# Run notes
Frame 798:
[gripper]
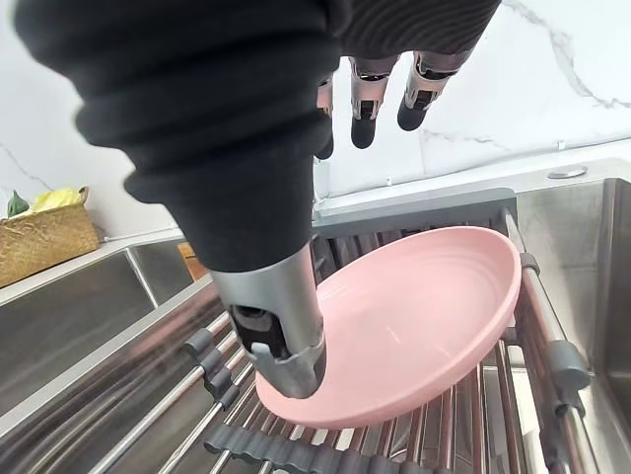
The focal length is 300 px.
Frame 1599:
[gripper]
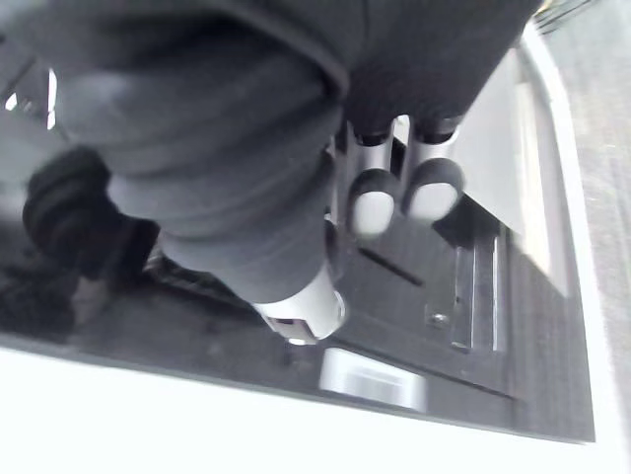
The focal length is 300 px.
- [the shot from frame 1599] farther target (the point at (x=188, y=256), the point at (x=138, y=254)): The point at (x=138, y=254).
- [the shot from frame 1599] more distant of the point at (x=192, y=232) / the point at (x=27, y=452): The point at (x=27, y=452).
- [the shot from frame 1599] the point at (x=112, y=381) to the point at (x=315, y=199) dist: 0.10 metres.
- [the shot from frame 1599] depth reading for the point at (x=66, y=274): 0.07 metres.
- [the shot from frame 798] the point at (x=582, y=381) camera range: 0.09 metres.
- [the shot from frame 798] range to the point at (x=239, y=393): 0.23 metres.
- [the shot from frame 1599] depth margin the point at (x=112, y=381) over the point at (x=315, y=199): 0.04 metres.
